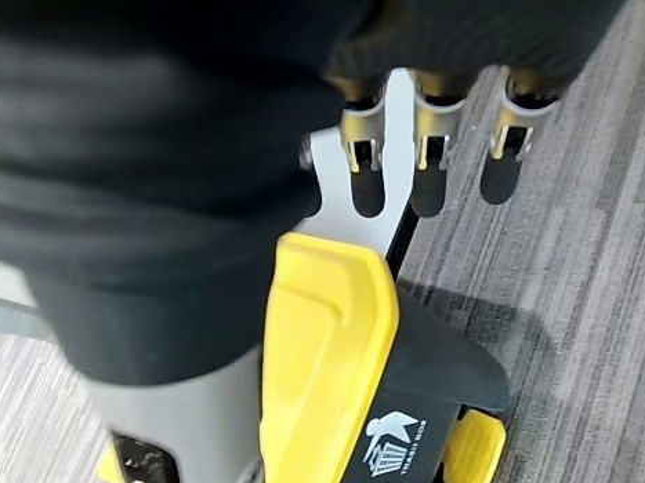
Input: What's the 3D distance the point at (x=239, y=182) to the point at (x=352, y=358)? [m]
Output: 0.294 m.
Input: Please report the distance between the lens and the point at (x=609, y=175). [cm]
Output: 66.4 cm.
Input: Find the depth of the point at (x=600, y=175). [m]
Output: 0.673 m.
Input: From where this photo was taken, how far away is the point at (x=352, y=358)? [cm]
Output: 33.3 cm.
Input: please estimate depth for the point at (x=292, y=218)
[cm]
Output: 6.9 cm.
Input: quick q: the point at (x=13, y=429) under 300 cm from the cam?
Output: Yes.
